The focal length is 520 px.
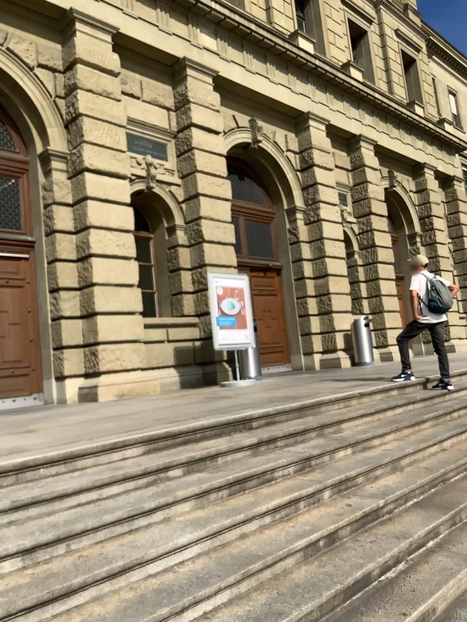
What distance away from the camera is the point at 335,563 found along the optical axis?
2.94m

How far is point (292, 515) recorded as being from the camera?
3346 mm

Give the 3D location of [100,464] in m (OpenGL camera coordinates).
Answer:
(-0.87, -1.04, -3.42)

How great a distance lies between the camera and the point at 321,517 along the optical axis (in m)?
3.37

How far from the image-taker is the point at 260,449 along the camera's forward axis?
413 centimetres

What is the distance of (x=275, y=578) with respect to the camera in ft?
9.06

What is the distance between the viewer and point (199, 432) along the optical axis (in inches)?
166

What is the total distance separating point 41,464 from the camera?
3.30m

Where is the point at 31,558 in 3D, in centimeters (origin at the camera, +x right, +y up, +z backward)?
(-95, -120, -247)

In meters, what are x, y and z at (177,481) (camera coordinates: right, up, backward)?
(-0.34, -1.11, -3.29)

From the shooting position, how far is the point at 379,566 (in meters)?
2.96

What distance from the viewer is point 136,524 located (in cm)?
287

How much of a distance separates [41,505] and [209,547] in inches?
37.1

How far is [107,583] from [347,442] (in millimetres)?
2620
